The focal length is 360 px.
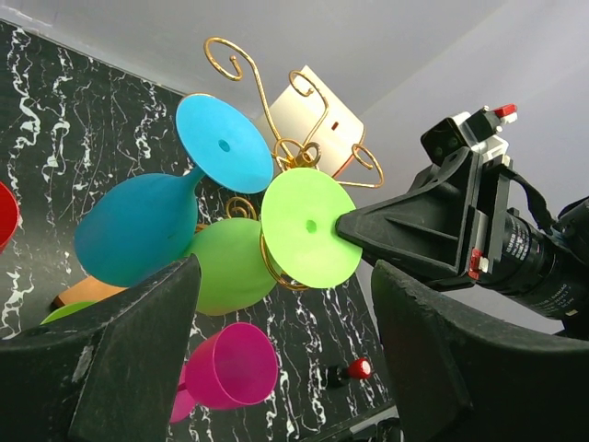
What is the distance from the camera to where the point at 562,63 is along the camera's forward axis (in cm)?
69.2

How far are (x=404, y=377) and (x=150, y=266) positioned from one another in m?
0.223

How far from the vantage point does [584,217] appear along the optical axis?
0.240 metres

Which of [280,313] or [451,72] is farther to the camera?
[451,72]

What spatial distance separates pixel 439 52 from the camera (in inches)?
34.86

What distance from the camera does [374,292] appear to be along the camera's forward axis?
0.480 feet

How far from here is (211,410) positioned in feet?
1.610

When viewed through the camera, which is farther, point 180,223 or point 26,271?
point 26,271

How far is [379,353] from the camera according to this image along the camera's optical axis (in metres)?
0.827

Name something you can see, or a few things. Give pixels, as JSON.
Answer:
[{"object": "blue wine glass", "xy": [138, 230]}]

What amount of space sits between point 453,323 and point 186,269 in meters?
0.093

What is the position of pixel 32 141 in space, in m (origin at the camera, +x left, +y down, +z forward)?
(0.356, -0.114, 0.497)

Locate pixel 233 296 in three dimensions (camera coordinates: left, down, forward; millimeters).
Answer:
(40, 53, 263)

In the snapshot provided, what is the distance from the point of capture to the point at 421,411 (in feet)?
0.310

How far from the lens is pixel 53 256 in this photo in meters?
0.445

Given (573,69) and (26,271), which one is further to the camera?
(573,69)

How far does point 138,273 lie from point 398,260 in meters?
0.196

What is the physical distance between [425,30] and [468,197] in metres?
0.753
